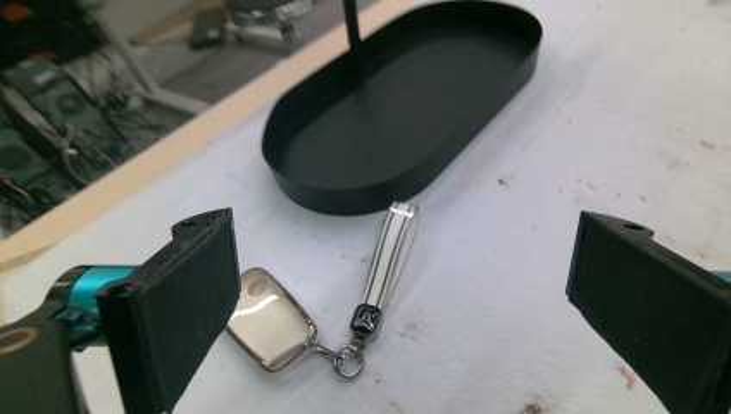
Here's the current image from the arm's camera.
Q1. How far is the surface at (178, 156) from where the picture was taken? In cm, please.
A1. about 37.7 centimeters

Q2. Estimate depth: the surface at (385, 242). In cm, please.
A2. about 23.5 centimeters

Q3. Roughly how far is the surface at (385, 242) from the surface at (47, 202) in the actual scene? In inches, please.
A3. about 56.4 inches

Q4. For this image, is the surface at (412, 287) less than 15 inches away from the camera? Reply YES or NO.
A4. YES

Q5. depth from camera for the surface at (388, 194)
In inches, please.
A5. about 10.3 inches

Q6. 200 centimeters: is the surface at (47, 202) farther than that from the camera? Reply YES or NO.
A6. NO

